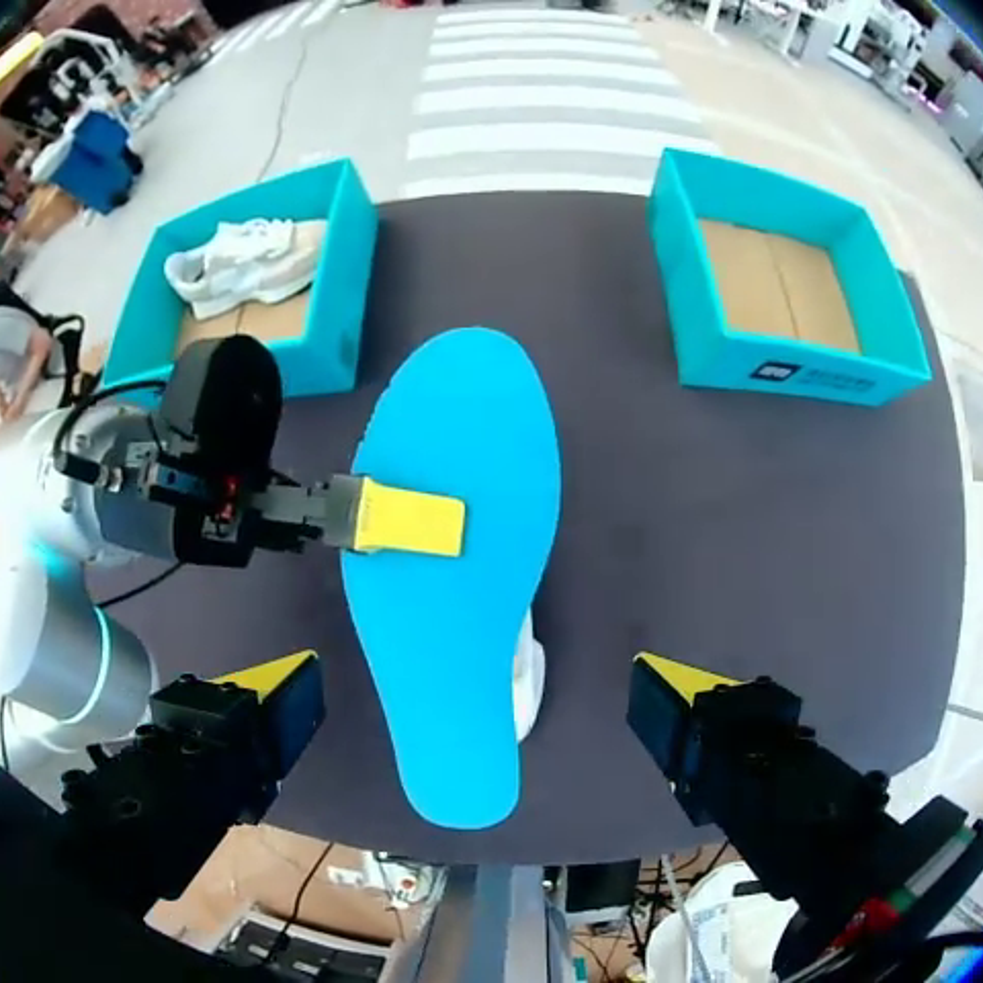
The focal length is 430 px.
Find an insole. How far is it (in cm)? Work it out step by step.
Location: (459, 429)
Endpoints: (343, 564), (537, 586)
Size in pixels = sqrt((537 - 343)^2 + (586 - 564)^2) = 195 px
True size ≈ 7.7 cm
Distance = focal length * true size / size in pixels = 430 * 7.7 / 195 = 17.0 cm
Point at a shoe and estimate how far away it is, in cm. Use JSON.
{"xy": [259, 261], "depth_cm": 46.8}
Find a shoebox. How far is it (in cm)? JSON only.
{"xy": [787, 302], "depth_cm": 46.7}
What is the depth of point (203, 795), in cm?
4.9
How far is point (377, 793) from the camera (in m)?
0.466
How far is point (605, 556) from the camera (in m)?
0.472
